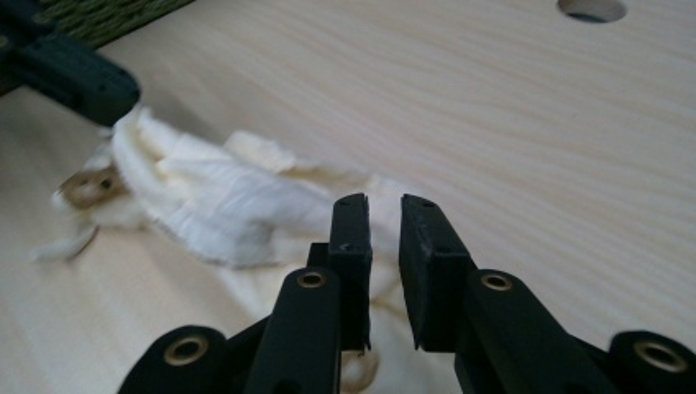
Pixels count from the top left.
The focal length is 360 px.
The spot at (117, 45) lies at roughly 12.1 inches from the camera.
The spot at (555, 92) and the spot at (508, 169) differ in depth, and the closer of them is the spot at (508, 169).
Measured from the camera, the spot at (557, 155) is 7.9 inches away.
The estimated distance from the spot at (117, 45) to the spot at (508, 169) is 13.0 inches.
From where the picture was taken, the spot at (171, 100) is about 10.1 inches away.
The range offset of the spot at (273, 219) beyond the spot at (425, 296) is 2.7 inches.
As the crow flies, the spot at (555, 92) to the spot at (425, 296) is 8.5 inches.
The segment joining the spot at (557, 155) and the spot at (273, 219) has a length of 6.4 inches.
